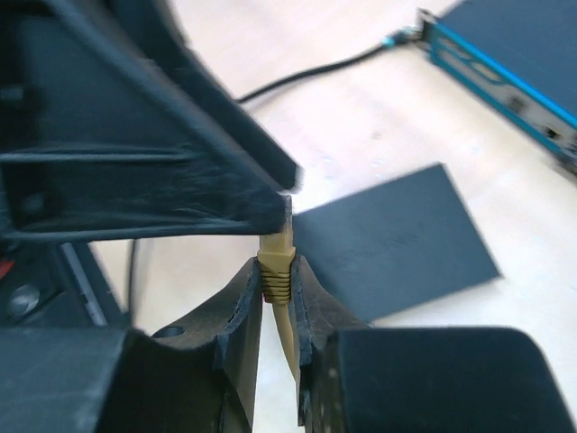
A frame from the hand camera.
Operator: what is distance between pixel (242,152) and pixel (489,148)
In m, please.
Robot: 0.268 metres
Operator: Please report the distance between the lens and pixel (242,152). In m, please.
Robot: 0.112 metres
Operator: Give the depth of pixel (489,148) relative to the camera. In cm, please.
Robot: 30.2 centimetres
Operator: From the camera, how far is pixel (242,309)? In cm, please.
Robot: 9.1 centimetres
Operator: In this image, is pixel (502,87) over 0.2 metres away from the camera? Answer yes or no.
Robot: Yes
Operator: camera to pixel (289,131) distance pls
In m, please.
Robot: 0.354 metres
